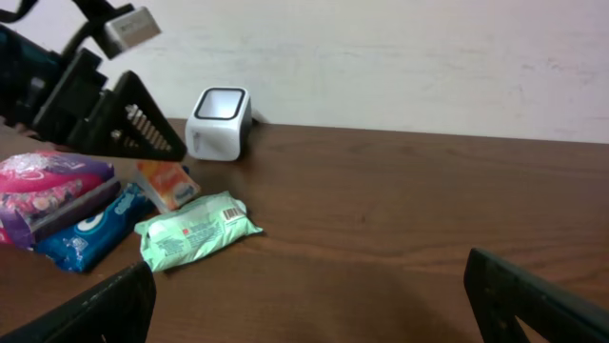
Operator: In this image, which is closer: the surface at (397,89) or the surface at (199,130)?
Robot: The surface at (199,130), by the look of it.
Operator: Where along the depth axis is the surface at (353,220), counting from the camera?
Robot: 37.3 cm, roughly.
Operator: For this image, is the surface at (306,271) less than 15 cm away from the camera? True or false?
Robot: False.
